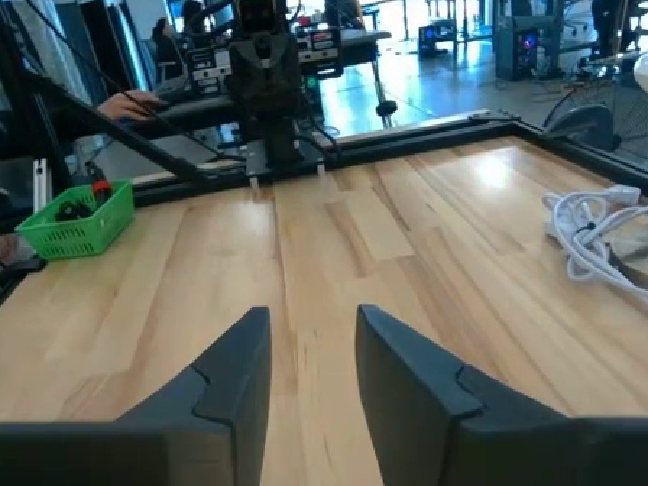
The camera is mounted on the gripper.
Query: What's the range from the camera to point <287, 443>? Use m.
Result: 0.295 metres
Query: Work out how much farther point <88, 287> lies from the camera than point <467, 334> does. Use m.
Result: 0.151 metres
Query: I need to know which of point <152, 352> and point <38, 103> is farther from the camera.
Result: point <38, 103>
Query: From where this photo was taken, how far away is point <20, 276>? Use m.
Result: 0.571 metres
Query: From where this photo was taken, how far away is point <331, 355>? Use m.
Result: 0.364 metres
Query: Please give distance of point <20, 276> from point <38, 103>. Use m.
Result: 0.267 metres
